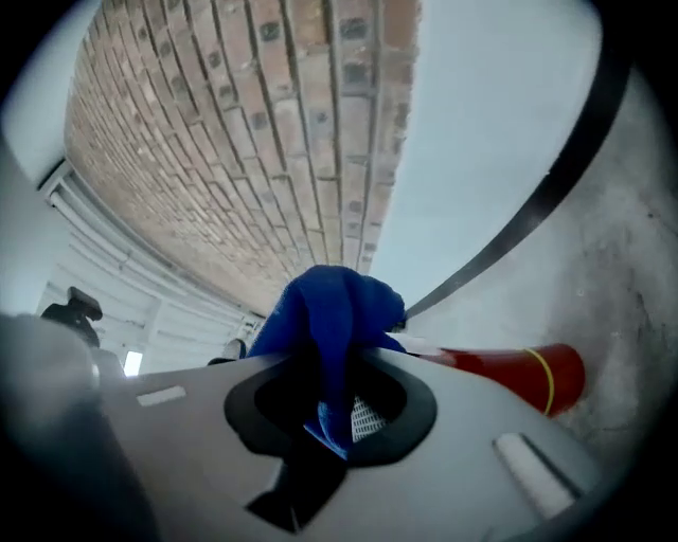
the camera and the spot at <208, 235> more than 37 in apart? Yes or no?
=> no
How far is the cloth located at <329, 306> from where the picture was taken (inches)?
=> 3.7 in
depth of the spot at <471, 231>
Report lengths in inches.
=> 11.3 in
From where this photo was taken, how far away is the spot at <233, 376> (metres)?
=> 0.055 m
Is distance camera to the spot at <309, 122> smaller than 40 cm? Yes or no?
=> yes
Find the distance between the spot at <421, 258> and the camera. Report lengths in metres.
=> 0.434 m
